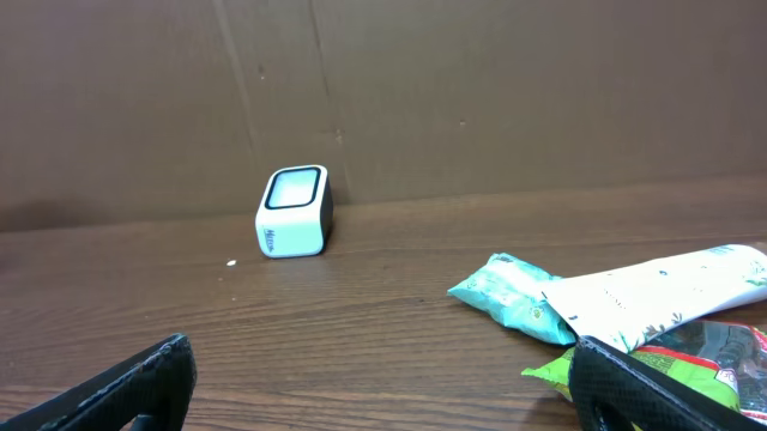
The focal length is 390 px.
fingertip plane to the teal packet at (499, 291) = 8.6in
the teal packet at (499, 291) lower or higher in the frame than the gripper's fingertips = Higher
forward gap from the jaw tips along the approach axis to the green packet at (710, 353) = 4.9in
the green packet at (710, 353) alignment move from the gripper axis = Right by 8.6in, down by 4.7in
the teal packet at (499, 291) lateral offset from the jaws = Right by 4.2in
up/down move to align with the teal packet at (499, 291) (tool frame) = Down by 5.4in
